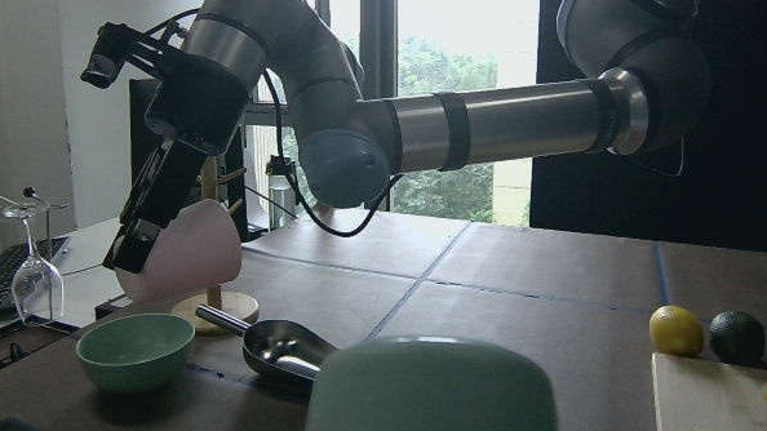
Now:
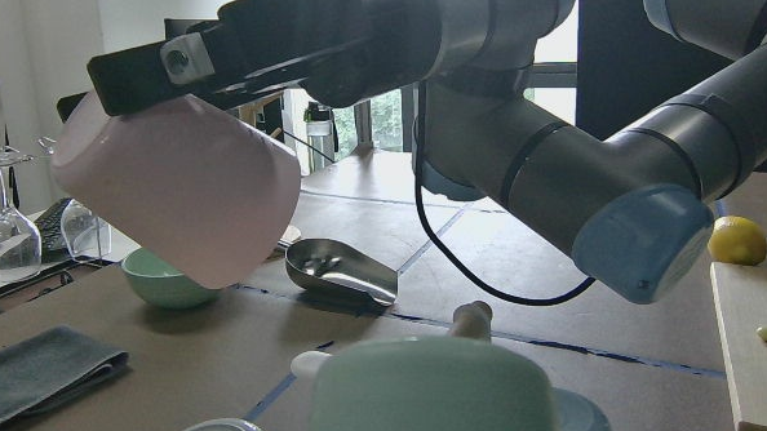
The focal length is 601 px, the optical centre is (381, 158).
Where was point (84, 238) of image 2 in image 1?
[35, 297]
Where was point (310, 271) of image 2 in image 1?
[266, 354]
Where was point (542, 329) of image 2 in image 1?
hidden
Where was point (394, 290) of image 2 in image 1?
hidden
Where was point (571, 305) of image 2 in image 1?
hidden
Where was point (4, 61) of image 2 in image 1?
out of view
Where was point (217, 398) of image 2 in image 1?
out of view
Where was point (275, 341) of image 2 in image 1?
out of view
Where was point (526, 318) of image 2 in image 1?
hidden
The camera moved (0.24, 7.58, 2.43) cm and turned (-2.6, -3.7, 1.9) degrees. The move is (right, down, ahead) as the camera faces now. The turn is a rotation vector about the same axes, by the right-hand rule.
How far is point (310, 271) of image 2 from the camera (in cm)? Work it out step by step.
Match in image 1: (266, 354)
Lens distortion: small
With the camera's turn undone = (266, 354) rotated by (2.6, 3.7, -1.9) degrees = (313, 325)
Parallax in y = 325 - 271 = 54 px
Pixels from centre = 325 - 158 = 167 px
Depth = (focal length * move down - pixels from centre * move ahead) / parallax = (601 * 7.58 - 167 * 2.43) / 54 = (4555.58 - 405.81) / 54 = 4149.77 / 54 = 76.8 cm
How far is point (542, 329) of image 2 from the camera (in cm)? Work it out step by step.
Match in image 1: hidden, so can't triangulate
Depth by eye: about 63.0 cm
